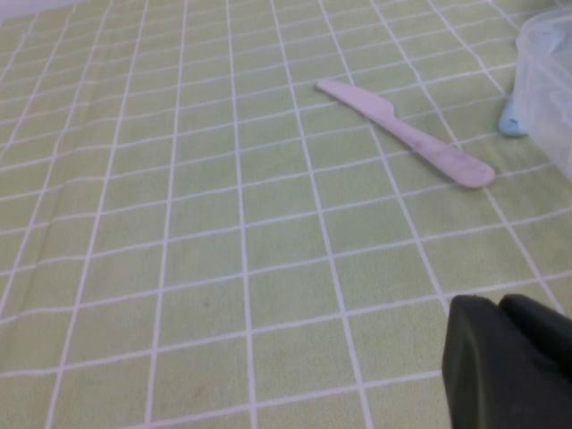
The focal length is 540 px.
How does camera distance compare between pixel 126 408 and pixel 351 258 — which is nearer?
pixel 126 408

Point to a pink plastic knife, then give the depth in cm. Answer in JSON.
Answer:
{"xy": [407, 134], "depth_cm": 33.7}

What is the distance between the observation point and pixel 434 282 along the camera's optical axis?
0.257 metres

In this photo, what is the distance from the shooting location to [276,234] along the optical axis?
0.985ft

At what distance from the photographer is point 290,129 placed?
1.224ft

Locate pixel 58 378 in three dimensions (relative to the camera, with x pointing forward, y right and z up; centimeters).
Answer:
(25.6, -10.7, -7.4)

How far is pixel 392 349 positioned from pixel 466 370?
0.141 m

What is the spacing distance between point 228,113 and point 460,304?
1.041ft

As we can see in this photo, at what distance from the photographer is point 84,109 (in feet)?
1.471

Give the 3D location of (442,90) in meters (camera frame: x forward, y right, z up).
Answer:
(0.370, 0.105, 0.087)

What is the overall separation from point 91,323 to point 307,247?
0.384 ft

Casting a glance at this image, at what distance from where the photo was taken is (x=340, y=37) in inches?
18.03

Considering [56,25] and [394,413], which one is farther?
[56,25]

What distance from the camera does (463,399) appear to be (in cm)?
10.2

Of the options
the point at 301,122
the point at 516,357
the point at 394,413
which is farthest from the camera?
the point at 301,122

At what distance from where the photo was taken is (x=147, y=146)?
1.284 feet

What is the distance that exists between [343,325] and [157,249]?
0.393ft

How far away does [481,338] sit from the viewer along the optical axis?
9.3cm
